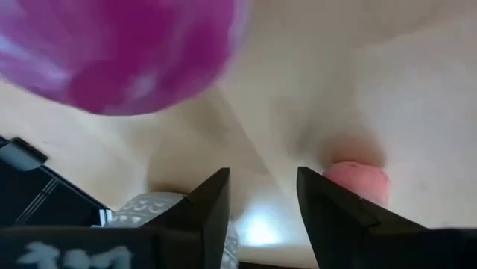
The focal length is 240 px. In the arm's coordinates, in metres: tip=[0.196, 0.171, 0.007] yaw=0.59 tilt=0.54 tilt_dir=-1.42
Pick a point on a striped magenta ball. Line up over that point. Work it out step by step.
Striped magenta ball: at (119, 53)
Where the gripper would land: (267, 155)
Gap right in the picture ≈ -0.025 m
Gap up in the picture ≈ 0.073 m
Picture right, in the arm's axes = (cos(yaw), sin(yaw)) = (cos(0.59), sin(0.59)) = (0.831, 0.556)
Picture up, in the arm's axes = (-sin(yaw), cos(yaw)) = (-0.556, 0.831)
Move = gap right × picture right + gap up × picture up = -0.025 × (0.831, 0.556) + 0.073 × (-0.556, 0.831) = (-0.061, 0.047) m
Goal = tip + move = (0.196, 0.171) + (-0.061, 0.047) = (0.135, 0.218) m
Distance to move = √((-0.061)² + 0.047²) = 0.077 m
Already lined up (within 0.02 m)? 0.077 ≥ 0.02, so no
